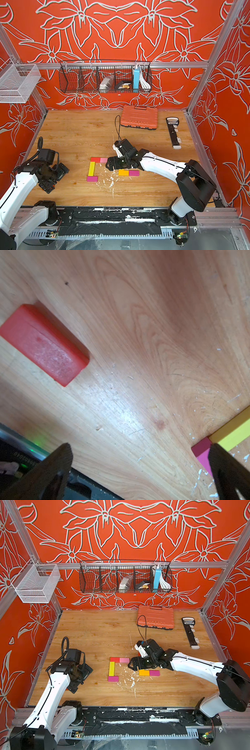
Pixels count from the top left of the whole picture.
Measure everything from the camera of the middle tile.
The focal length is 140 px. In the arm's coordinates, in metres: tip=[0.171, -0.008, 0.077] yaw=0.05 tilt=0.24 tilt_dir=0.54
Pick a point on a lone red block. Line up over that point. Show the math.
Lone red block: at (43, 345)
Where the gripper would land: (126, 398)
Offset right in the picture ≈ -0.066 m
Offset up in the picture ≈ 0.060 m
Picture right, in the arm's axes = (cos(yaw), sin(yaw)) = (cos(0.05), sin(0.05)) = (0.999, 0.050)
Picture up, in the arm's axes = (-sin(yaw), cos(yaw)) = (-0.050, 0.999)
Move = offset right × picture right + offset up × picture up = -0.066 × (0.999, 0.050) + 0.060 × (-0.050, 0.999) = (-0.069, 0.057) m
Target = tip + move = (0.171, -0.008) + (-0.069, 0.057) = (0.102, 0.049) m
Distance to move = √((-0.069)² + 0.057²) = 0.089 m
Lined up before moving (within 0.02 m)? 0.089 ≥ 0.02, so no
